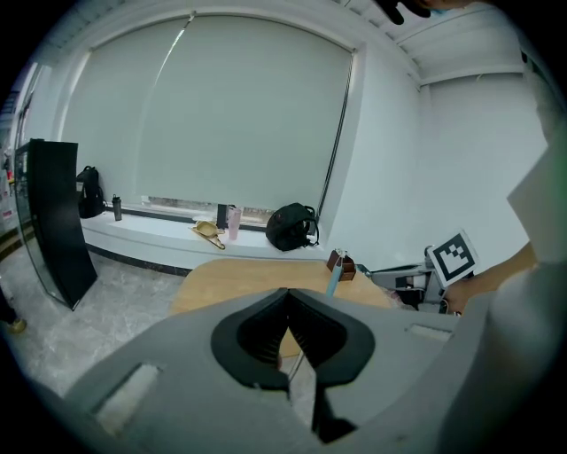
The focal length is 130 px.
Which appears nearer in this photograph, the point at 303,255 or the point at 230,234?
the point at 230,234

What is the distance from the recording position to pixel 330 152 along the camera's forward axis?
1104 millimetres

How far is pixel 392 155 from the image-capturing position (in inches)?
39.36

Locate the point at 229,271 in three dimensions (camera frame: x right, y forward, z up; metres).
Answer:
(-0.258, 0.587, -0.219)

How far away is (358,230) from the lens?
1.180m

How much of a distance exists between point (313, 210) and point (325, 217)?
8.09 inches

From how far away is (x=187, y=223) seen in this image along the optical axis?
1.049 metres

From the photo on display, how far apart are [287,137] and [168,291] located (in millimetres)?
1534

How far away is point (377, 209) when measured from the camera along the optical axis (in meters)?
1.159

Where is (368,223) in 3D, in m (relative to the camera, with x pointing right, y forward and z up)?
(0.821, 1.184, 0.022)

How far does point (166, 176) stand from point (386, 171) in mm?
1931

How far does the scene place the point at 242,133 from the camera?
2.887 feet

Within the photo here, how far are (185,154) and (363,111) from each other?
1.464 meters

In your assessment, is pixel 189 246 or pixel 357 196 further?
pixel 357 196

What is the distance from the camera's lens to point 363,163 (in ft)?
3.165

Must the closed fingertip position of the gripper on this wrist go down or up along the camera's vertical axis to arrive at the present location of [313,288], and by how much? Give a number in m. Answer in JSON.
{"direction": "down", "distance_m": 0.247}

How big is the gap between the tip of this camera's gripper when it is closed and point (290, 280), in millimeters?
556

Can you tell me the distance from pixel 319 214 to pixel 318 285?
0.820 meters

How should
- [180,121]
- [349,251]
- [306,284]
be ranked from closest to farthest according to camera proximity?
[306,284]
[180,121]
[349,251]

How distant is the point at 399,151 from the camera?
3.284 feet

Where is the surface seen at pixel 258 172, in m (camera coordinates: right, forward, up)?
(-0.212, 1.018, 0.422)

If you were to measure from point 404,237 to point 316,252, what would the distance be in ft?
3.759

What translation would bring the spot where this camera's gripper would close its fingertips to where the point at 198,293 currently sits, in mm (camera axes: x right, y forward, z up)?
(-331, 312, -206)

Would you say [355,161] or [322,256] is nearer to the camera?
[355,161]

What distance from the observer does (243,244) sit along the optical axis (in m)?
0.983

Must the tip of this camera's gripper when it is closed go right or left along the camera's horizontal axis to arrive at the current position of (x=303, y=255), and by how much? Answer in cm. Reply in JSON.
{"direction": "right", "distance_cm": 15.2}

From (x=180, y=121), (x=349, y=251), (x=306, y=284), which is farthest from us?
(x=349, y=251)
